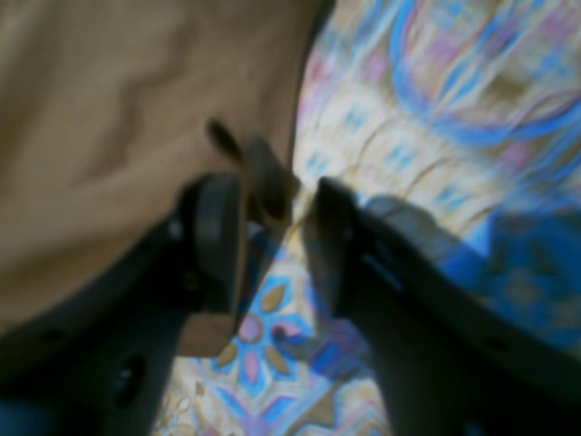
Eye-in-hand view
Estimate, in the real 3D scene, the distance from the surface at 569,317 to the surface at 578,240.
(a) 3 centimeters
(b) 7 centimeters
a
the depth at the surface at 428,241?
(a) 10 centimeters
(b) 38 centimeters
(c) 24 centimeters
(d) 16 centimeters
d
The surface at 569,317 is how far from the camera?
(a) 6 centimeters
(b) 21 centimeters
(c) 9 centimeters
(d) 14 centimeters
d
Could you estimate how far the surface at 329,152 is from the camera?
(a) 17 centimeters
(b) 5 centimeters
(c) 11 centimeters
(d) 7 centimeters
a
